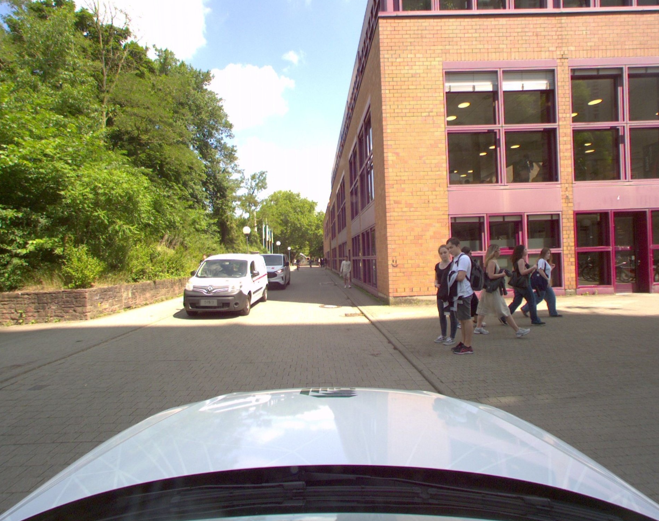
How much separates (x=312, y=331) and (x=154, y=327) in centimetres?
387

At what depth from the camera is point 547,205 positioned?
11.1 m

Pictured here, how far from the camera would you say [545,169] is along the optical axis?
1169 centimetres

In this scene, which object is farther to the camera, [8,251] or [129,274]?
[129,274]

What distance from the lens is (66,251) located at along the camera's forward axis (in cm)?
966

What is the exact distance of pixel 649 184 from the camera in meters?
11.2

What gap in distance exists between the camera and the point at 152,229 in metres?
14.6

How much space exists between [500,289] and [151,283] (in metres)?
11.5

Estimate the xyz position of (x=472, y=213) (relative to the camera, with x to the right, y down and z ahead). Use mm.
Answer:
(4589, -1506, 10956)

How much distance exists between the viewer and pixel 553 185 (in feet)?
36.4

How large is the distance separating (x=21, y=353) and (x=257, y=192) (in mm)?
44411

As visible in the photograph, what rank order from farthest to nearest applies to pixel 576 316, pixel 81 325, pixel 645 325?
pixel 81 325
pixel 576 316
pixel 645 325

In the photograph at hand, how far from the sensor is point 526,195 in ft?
36.3

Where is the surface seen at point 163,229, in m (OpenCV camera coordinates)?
(-6.67, -1.24, 13.47)

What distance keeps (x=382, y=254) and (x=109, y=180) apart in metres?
8.61

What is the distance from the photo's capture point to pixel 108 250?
440 inches

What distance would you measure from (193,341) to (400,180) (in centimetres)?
767

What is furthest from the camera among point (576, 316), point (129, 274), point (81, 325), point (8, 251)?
point (129, 274)

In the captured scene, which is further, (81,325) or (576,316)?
(81,325)

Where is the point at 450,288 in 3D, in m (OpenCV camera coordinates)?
(1.89, 0.43, 5.34)

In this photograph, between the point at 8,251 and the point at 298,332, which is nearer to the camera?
the point at 298,332

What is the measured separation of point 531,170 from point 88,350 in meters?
14.1

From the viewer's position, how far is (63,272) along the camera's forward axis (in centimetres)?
904
